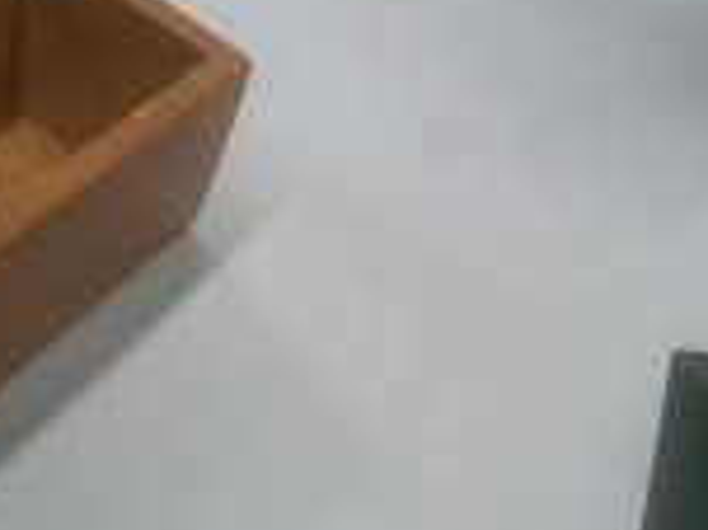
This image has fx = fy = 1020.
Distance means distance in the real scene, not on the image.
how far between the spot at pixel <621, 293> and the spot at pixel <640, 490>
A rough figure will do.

6cm

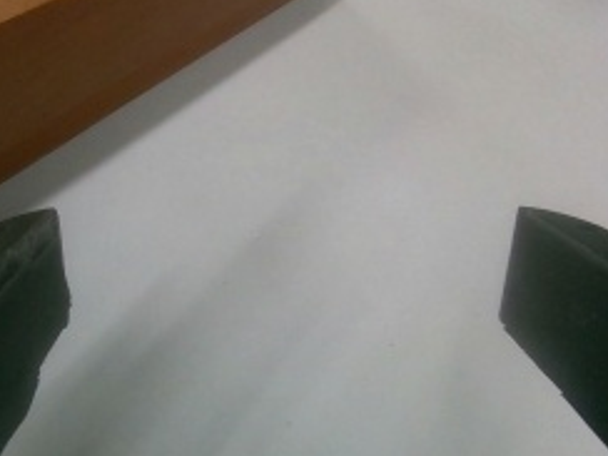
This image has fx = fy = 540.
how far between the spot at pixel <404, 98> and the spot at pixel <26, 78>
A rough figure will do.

13cm

